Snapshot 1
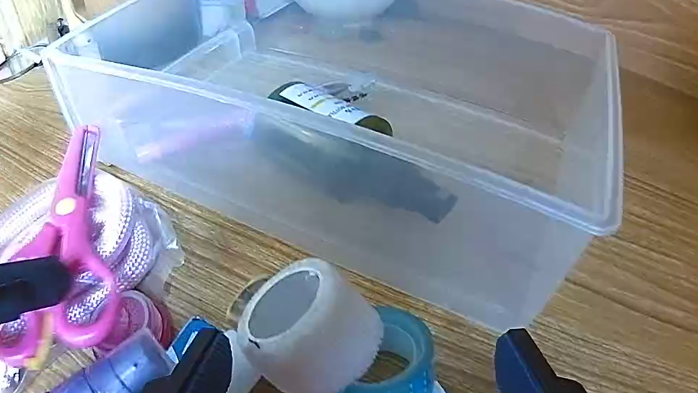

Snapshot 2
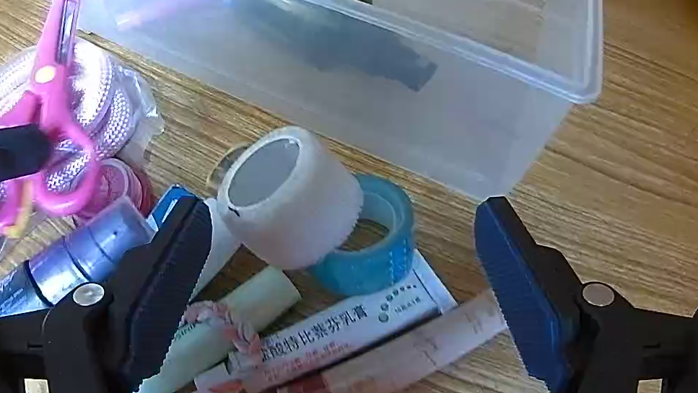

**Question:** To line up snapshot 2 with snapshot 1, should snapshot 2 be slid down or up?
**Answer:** down

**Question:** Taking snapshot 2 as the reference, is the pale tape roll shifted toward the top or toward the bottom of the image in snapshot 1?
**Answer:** toward the bottom

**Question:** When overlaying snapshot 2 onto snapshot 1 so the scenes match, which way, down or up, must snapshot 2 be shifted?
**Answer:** down

